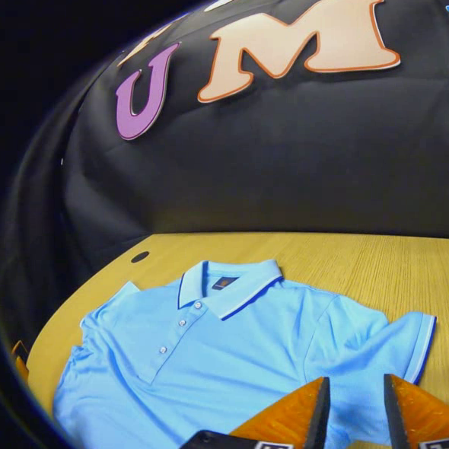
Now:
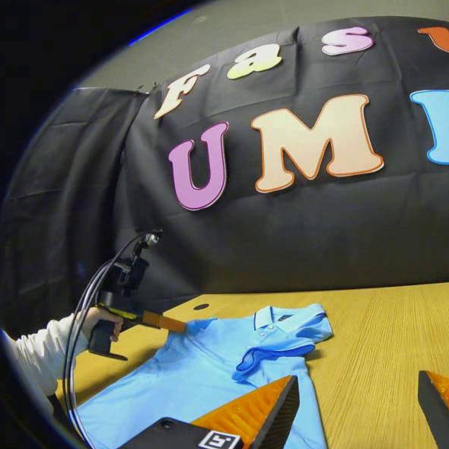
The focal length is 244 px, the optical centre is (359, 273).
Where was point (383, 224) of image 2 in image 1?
[390, 144]
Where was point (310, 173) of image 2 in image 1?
[277, 71]
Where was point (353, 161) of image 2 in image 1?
[349, 55]
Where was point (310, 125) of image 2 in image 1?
[289, 21]
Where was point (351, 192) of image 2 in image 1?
[342, 91]
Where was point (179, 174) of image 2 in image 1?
[121, 105]
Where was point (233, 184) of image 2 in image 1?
[173, 99]
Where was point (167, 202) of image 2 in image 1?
[108, 137]
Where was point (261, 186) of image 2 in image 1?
[205, 94]
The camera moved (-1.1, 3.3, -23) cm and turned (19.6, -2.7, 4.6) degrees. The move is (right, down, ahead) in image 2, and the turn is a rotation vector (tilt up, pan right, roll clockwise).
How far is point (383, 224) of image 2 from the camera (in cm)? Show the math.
In image 1: (390, 144)
Lens distortion: too large to triangulate
Estimated depth ≈ 61.4 cm
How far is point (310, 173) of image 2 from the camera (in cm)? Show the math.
In image 1: (277, 71)
Lens distortion: too large to triangulate
Estimated depth ≈ 59.3 cm
